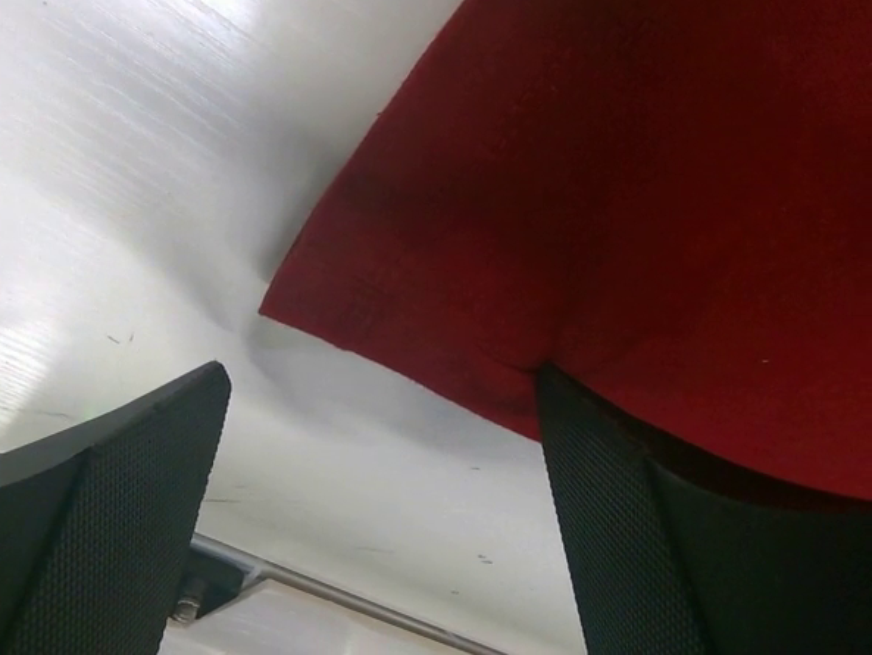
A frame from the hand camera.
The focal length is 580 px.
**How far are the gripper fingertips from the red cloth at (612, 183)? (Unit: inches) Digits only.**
2.9

